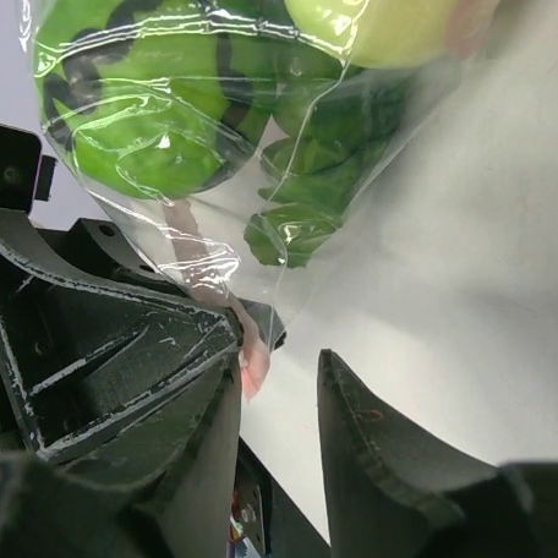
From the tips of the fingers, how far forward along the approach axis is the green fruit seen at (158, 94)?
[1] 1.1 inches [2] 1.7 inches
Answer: 2
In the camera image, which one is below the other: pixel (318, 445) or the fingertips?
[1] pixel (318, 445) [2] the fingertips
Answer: 1
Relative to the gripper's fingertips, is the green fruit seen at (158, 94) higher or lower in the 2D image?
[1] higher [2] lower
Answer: 1
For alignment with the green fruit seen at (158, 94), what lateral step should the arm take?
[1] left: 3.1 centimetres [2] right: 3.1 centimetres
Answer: 1
